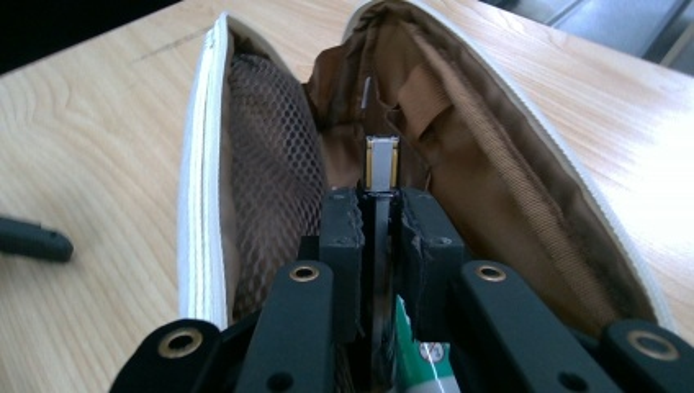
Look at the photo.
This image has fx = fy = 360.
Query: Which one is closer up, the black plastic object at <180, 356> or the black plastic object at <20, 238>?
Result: The black plastic object at <180, 356>
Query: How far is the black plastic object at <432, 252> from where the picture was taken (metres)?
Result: Approximately 0.091 m
